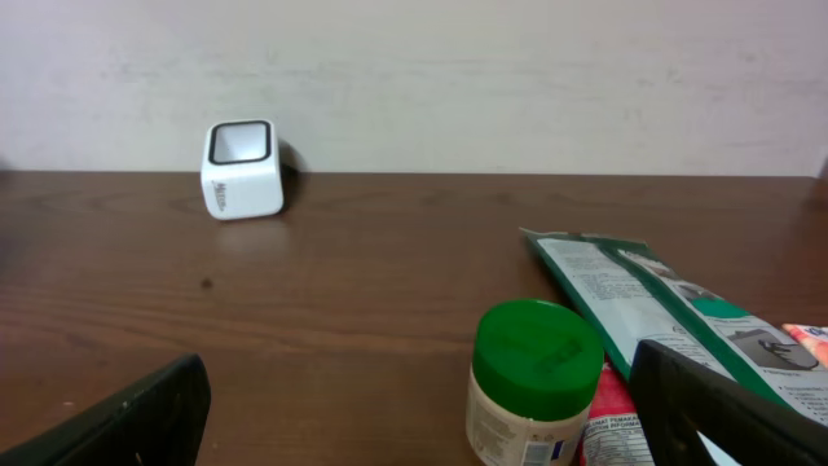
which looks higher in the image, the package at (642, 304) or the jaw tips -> the package at (642, 304)
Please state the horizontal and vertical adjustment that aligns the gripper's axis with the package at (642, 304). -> 16.3 centimeters right; 9.9 centimeters down
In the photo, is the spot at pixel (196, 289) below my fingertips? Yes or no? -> no
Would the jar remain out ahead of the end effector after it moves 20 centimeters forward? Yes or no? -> no
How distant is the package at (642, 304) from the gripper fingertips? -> 26.0 centimeters
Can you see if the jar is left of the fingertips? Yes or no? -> no
